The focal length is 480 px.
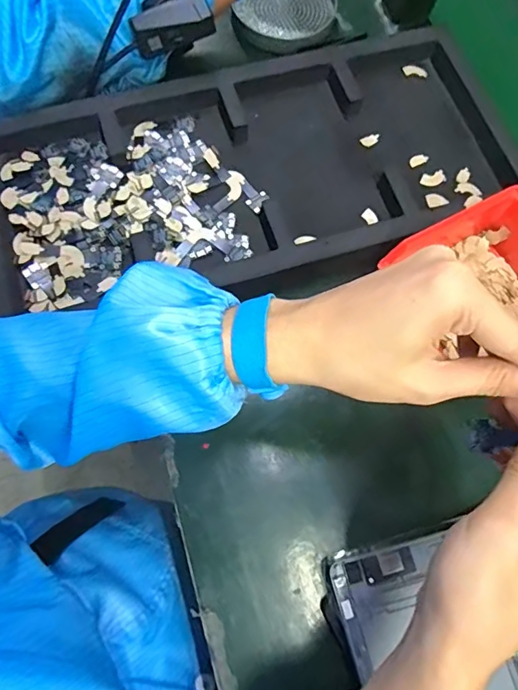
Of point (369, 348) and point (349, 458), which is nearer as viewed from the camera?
point (369, 348)

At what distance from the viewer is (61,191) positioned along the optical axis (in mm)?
430

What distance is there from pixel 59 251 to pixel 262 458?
0.24 meters

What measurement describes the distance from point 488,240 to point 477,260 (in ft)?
0.08

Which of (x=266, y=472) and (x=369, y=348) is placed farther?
(x=266, y=472)

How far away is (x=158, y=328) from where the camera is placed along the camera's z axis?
24.7cm

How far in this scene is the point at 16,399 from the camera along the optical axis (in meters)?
0.28

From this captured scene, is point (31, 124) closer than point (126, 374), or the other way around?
point (126, 374)

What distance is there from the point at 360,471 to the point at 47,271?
308 millimetres

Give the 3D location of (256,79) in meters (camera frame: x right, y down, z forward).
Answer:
(-0.002, -0.260, 0.469)

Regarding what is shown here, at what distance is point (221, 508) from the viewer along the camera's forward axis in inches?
14.44

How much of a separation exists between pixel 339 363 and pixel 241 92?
1.120ft

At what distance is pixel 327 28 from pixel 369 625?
0.57m

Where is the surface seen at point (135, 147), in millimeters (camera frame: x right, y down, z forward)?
(-115, -183, 443)

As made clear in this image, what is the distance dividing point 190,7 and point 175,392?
352 millimetres

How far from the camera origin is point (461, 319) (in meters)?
0.22

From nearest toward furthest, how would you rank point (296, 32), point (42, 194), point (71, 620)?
point (71, 620), point (42, 194), point (296, 32)

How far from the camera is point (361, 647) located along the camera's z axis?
0.33m

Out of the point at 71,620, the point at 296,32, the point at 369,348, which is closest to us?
the point at 369,348

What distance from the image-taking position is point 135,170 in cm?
43.4

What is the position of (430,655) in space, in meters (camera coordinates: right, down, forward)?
(0.085, 0.155, 0.238)

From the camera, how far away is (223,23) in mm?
508

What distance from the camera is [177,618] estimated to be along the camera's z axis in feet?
1.47
